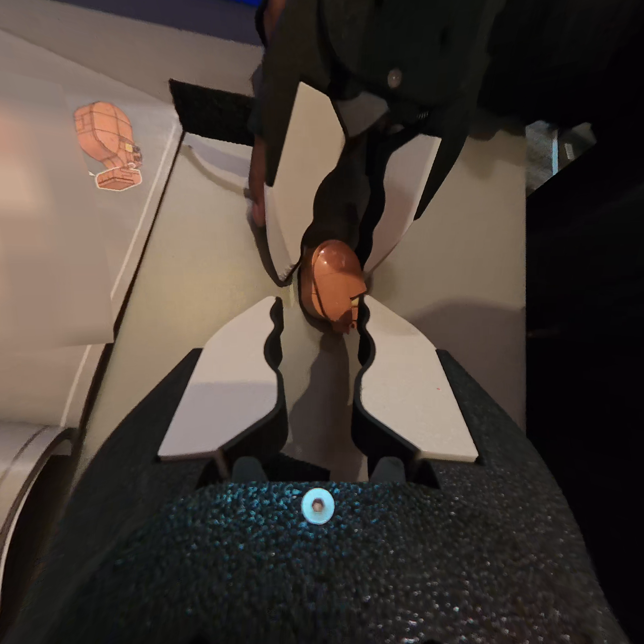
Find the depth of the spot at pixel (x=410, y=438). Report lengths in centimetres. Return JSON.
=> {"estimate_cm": 6.4}
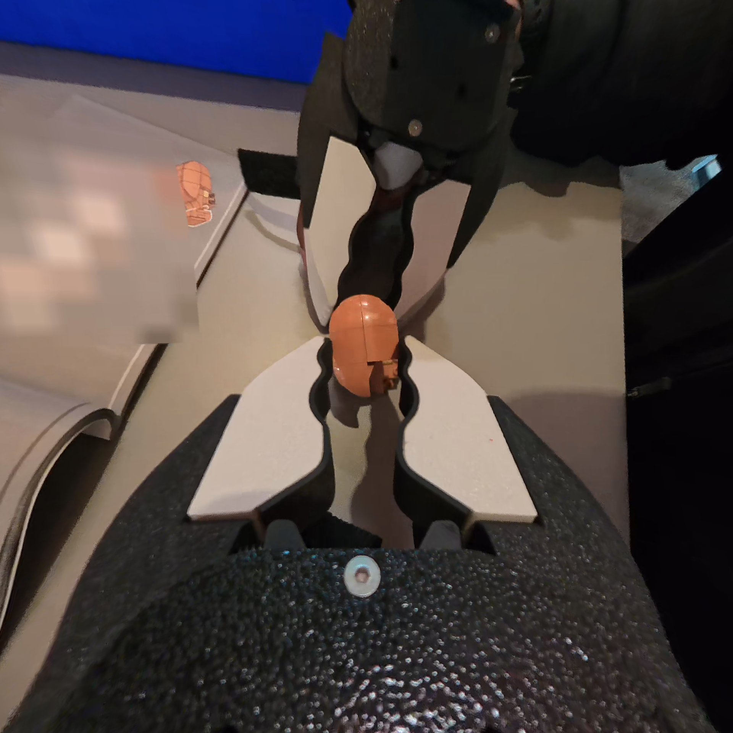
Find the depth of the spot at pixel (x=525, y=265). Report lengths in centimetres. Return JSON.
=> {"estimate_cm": 24.1}
